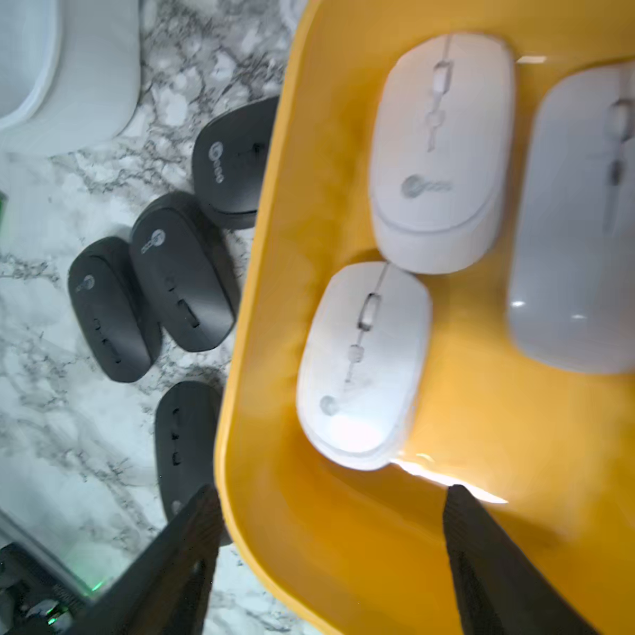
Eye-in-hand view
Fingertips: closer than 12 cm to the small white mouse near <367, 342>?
Yes
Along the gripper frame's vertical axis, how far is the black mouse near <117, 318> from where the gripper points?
2.4 cm down
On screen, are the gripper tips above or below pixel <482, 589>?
Above
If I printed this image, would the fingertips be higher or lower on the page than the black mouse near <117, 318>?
Lower
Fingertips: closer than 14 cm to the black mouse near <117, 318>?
No
